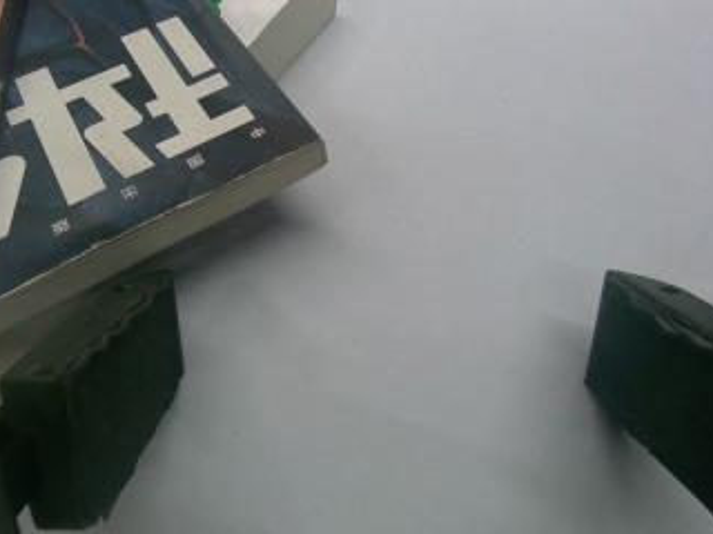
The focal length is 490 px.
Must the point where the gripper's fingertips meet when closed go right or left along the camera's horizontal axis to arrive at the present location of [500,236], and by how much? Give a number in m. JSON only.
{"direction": "right", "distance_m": 0.028}

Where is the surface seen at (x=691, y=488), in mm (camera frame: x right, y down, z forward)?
(47, 31, 69)

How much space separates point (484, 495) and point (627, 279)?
0.151 ft

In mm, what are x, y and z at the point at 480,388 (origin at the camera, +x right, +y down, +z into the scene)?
(25, 25, 98)

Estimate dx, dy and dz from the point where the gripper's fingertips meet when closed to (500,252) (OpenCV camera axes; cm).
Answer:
(2.8, -1.0, 0.1)

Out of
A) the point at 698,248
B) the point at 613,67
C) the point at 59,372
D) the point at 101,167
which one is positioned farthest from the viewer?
the point at 613,67

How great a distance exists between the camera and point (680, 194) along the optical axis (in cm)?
12.2

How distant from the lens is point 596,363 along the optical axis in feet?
0.30

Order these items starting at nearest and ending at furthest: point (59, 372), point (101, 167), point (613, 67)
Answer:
1. point (59, 372)
2. point (101, 167)
3. point (613, 67)

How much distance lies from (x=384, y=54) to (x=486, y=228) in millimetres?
66

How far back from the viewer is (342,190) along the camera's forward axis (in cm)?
12.1

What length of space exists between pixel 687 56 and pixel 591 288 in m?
0.09

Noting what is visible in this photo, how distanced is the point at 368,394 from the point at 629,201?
3.18 inches

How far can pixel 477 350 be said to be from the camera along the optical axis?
4.03 inches

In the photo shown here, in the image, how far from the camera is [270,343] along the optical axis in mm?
102

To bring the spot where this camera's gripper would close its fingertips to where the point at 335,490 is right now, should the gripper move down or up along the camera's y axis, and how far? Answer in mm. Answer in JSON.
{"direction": "down", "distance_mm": 35}

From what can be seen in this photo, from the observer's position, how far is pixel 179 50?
10.6 centimetres

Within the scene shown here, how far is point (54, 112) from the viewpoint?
0.10 meters

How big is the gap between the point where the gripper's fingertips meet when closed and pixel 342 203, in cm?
2.5

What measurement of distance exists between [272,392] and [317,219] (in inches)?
1.68

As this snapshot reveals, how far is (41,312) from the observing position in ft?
0.27

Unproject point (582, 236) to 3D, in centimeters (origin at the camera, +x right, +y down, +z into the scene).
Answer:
(5.3, -0.7, 11.6)

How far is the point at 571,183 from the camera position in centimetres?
12.3

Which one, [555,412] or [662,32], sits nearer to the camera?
[555,412]

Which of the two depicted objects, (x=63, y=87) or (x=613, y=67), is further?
(x=613, y=67)

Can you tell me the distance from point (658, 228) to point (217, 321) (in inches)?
4.15
